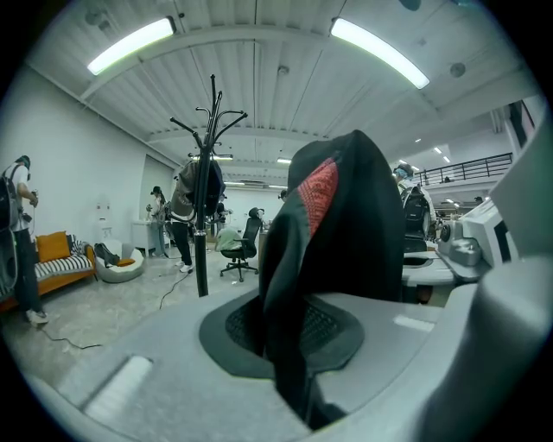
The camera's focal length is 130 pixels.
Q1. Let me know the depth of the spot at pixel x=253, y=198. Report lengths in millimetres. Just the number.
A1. 4585

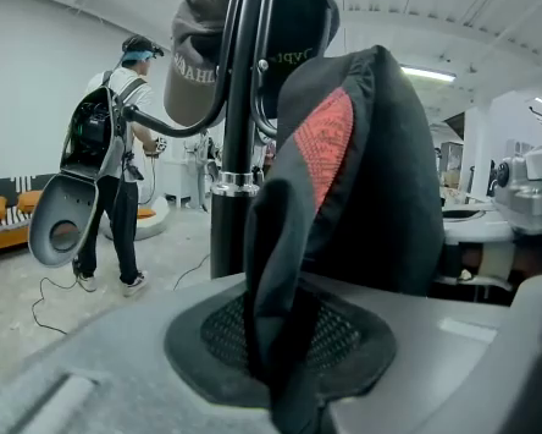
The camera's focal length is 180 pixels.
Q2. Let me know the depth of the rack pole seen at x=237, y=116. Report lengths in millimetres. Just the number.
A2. 164

